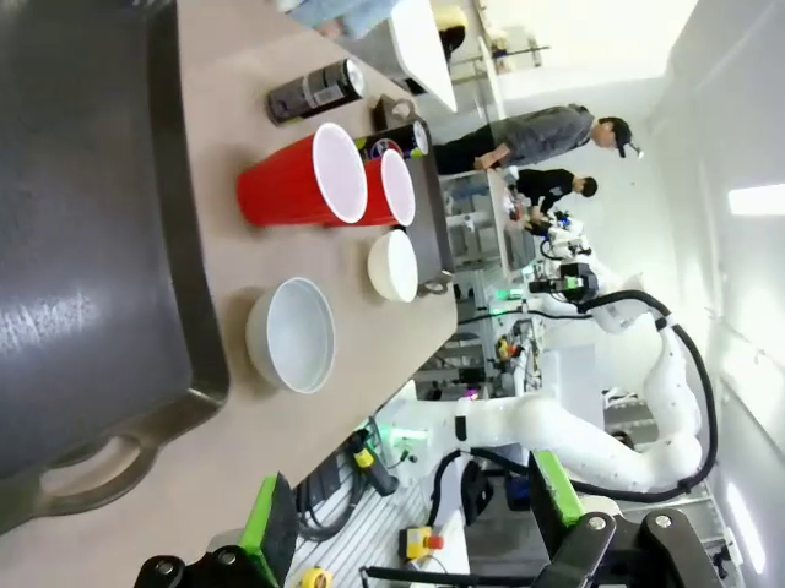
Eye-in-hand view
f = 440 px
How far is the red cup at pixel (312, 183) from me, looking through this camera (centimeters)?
38.0 cm or so.
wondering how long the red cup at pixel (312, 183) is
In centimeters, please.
It comes to about 12.8 cm.
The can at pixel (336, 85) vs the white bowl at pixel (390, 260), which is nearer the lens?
The can is closest.
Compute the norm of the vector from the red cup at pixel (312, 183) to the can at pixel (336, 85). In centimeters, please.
They're about 13.8 cm apart.
